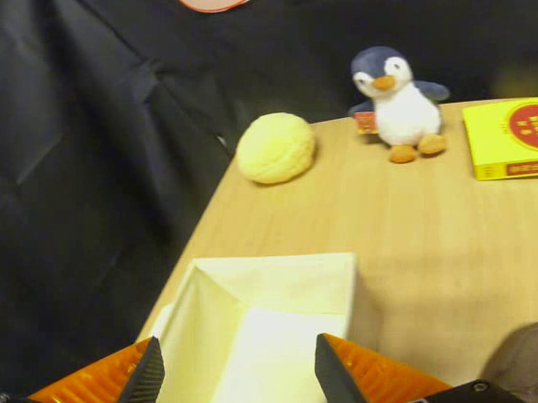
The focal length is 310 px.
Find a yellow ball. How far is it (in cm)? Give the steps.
Location: (276, 147)
Edge pixels: (236, 149), (315, 149)
Apparent size = 315 - 236 = 79 px
Physical size ~ 16.5 cm
Depth = focal length * physical size / apparent size = 310 * 16.5 / 79 = 64.7 cm
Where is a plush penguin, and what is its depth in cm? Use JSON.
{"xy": [400, 104], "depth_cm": 47.2}
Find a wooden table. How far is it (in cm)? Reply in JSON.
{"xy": [472, 240], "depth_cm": 35.4}
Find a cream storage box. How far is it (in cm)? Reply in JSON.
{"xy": [270, 307], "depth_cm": 43.4}
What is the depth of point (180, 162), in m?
1.11
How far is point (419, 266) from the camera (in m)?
0.38
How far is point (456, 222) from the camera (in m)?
0.39
